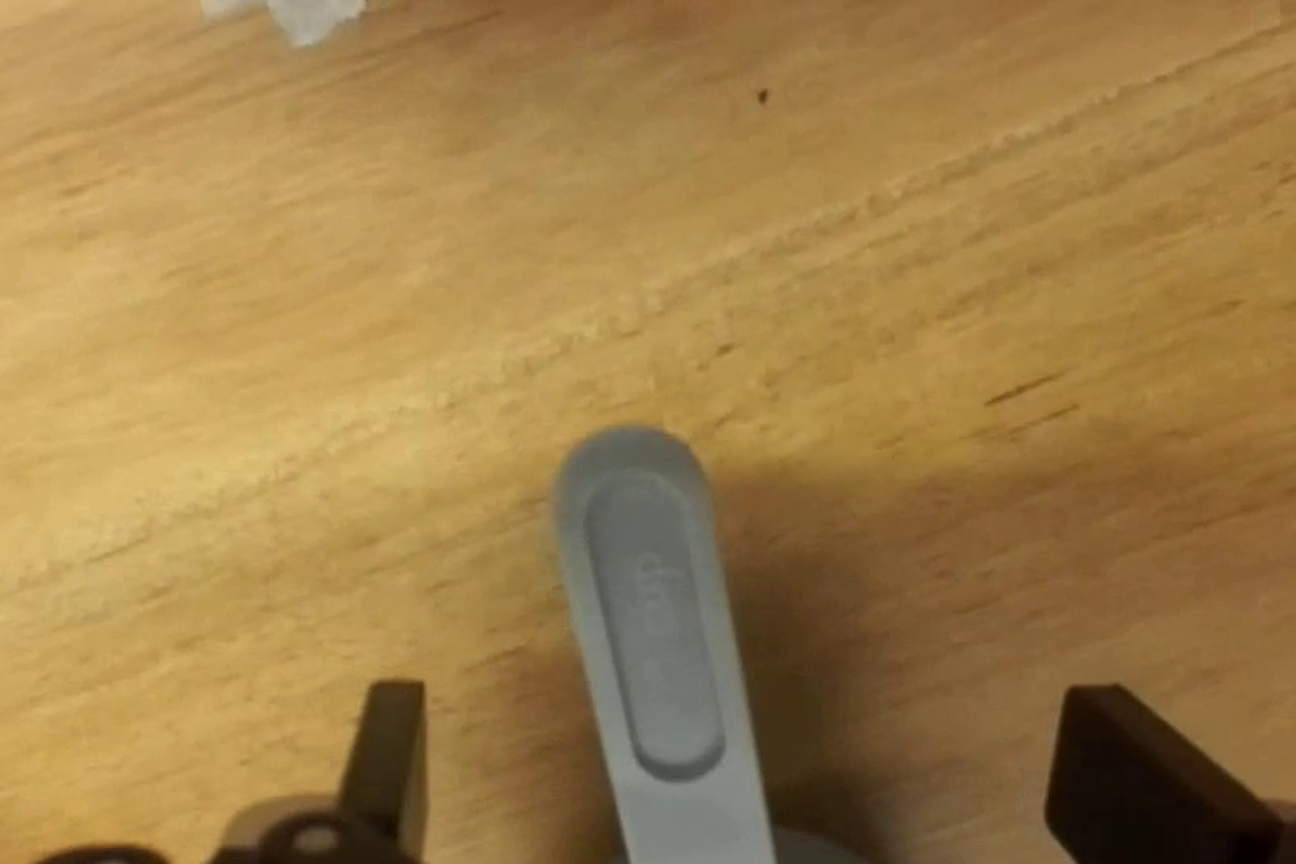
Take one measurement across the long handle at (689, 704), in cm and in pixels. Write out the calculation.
Real size ~ 1.8 cm
Edges: (598, 722), (743, 695)
Size in the image = sqrt((743 - 598)**2 + (722 - 695)**2) = 147 px
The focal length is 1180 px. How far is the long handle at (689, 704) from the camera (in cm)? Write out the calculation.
Depth = focal length * real size / size in the image = 1180 * 1.8 / 147 = 14.4 cm
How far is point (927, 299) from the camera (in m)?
0.183
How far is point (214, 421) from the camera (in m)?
0.194
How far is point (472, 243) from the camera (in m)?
0.181
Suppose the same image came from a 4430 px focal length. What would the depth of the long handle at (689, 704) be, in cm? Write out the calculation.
Depth = focal length * real size / size in the image = 4430 * 1.8 / 147 = 54.2 cm
